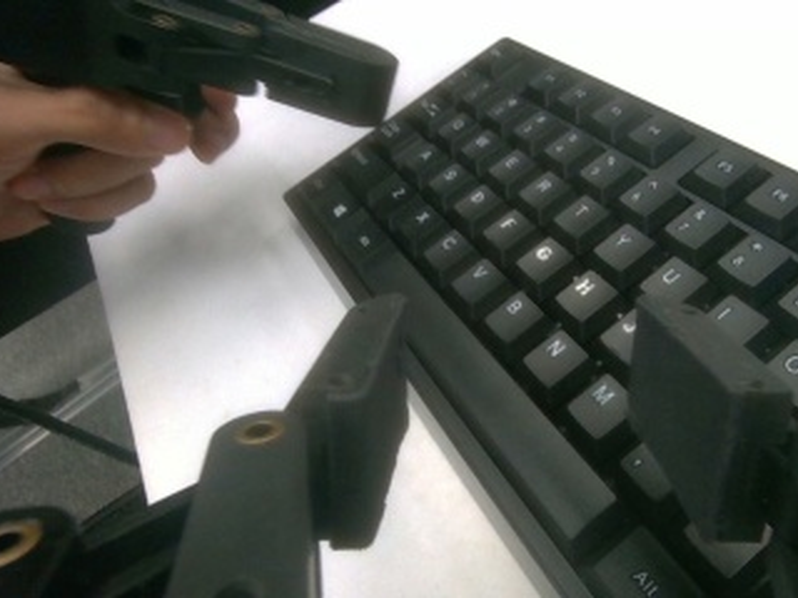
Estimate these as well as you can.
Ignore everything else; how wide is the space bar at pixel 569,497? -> 0.018 m
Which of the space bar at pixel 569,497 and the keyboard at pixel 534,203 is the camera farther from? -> the keyboard
